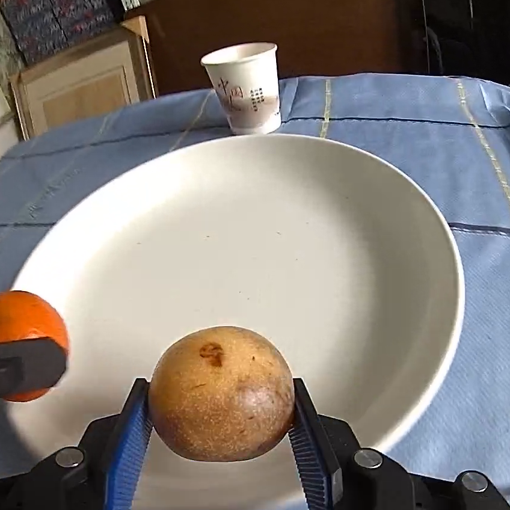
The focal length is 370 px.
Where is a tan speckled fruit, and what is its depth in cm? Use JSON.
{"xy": [219, 393], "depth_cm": 9.6}
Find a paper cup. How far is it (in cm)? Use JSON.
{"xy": [243, 73], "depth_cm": 28.8}
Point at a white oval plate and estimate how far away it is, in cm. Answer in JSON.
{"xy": [303, 241], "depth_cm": 22.2}
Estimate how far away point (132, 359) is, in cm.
19.6
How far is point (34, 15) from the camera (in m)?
1.047
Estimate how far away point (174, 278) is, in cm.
23.0
